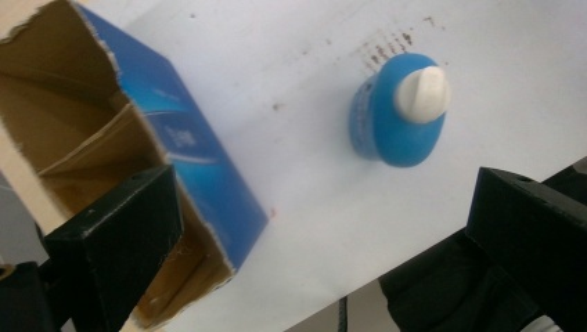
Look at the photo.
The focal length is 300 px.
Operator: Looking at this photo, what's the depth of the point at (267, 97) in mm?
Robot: 379
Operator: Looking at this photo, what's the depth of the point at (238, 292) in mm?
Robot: 406
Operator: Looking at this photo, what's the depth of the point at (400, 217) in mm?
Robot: 381
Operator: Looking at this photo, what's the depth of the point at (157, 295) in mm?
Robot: 272
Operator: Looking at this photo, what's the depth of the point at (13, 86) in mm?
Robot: 260
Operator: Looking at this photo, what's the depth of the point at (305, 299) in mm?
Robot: 400
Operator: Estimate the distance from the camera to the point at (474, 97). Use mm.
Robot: 363
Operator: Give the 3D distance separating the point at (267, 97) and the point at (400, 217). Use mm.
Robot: 227
